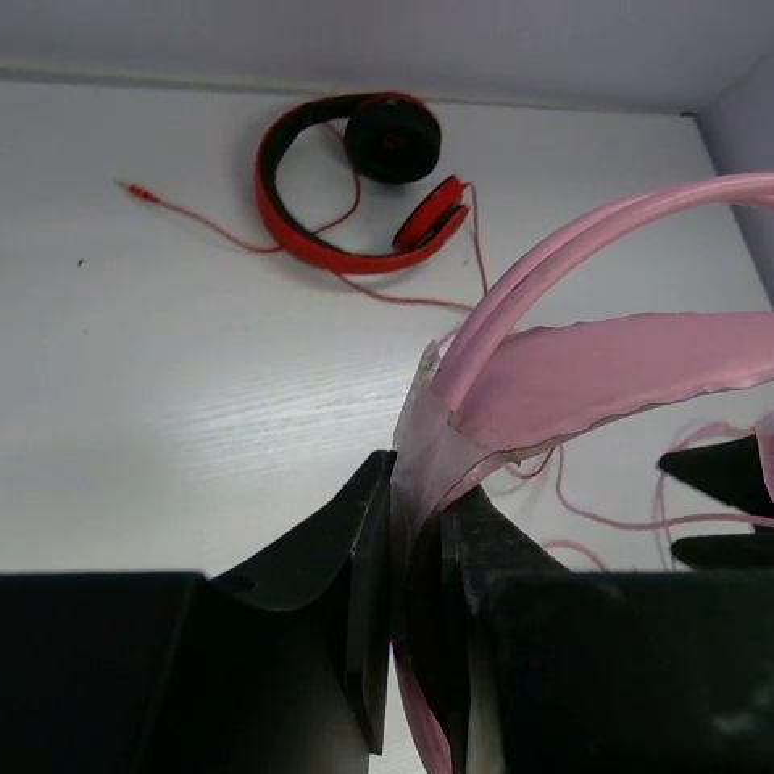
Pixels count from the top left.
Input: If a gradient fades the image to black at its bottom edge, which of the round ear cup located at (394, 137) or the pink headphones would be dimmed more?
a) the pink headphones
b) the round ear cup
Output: a
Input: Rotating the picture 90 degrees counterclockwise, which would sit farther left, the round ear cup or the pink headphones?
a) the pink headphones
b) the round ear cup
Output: b
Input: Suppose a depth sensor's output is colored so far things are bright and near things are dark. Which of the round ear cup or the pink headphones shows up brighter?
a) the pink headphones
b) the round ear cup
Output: b
